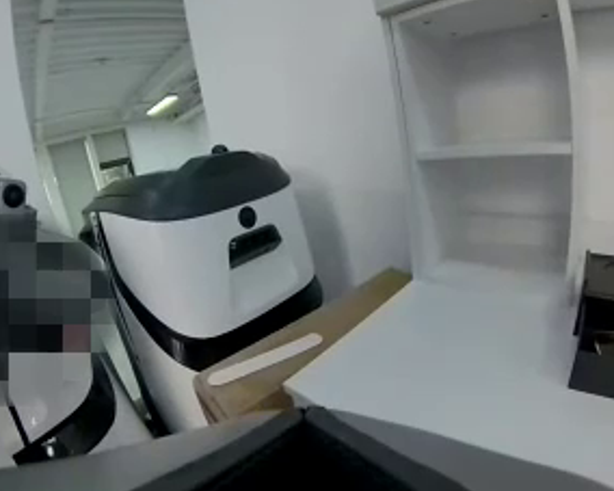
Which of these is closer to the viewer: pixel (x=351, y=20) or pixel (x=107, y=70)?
Pixel (x=351, y=20).
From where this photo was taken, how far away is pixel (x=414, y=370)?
15.8 inches.
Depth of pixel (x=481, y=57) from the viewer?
23.6 inches.
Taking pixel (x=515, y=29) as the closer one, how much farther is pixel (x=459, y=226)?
7.9 inches.
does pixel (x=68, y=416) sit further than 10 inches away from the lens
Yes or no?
Yes.
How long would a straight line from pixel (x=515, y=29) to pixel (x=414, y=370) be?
26.5 inches.
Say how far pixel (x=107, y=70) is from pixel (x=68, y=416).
164.1 inches.
